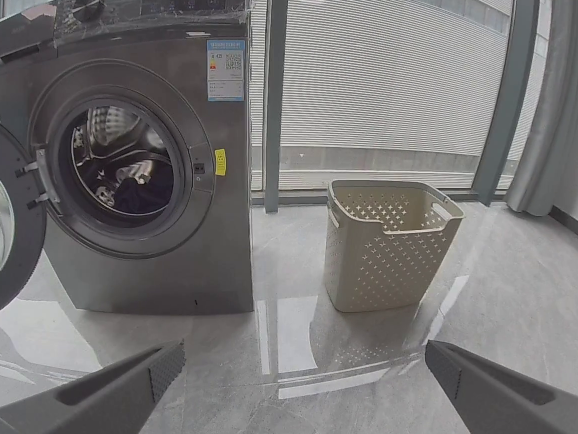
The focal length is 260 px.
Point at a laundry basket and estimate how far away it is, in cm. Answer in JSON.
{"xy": [375, 259], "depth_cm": 66.7}
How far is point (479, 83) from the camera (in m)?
1.265
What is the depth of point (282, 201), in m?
1.374
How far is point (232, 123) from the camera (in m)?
0.469
